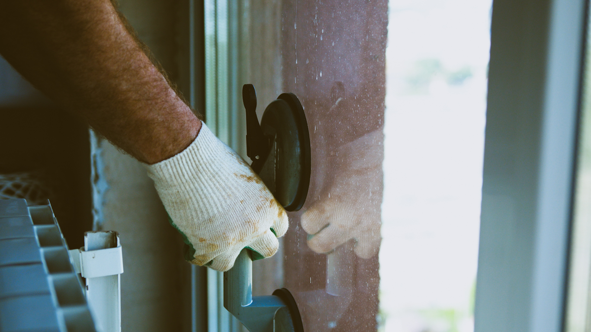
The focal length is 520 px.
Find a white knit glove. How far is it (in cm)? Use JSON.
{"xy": [217, 202], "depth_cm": 52.7}
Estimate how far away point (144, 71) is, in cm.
50.5
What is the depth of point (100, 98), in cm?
49.3
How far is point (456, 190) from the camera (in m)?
0.409
